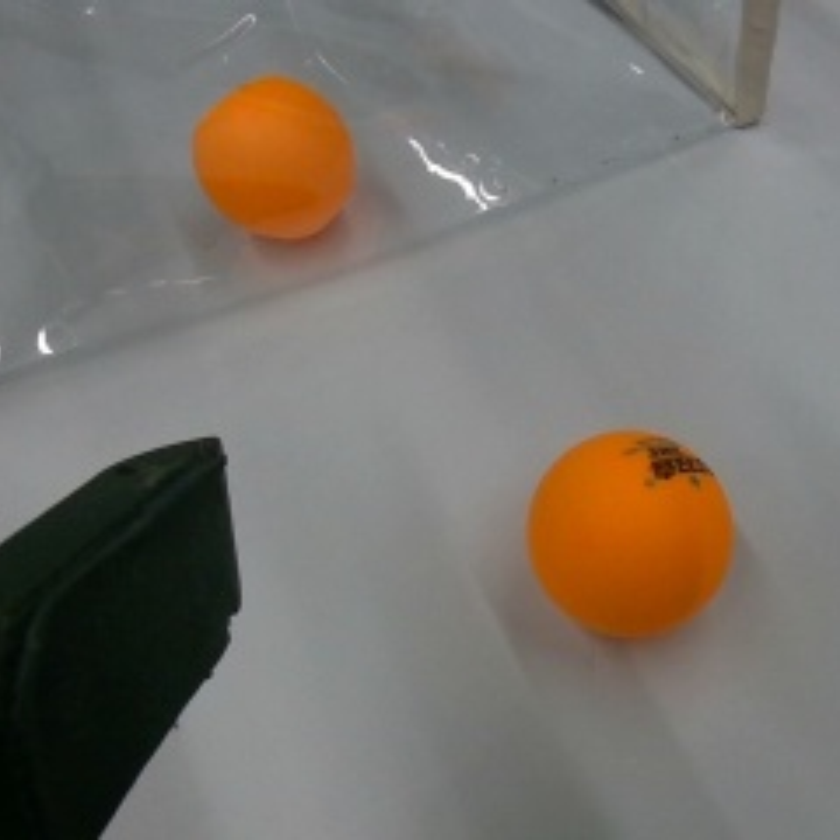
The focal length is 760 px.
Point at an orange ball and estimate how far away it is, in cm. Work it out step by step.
Location: (628, 512)
Endpoints: (530, 533), (733, 533)
Apparent size = 733 - 530 = 203 px
Actual size ≈ 3.8 cm
Depth = focal length · actual size / apparent size = 760 · 3.8 / 203 = 14.2 cm
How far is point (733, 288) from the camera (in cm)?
20.8
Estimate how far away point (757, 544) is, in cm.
16.9
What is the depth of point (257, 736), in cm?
14.5
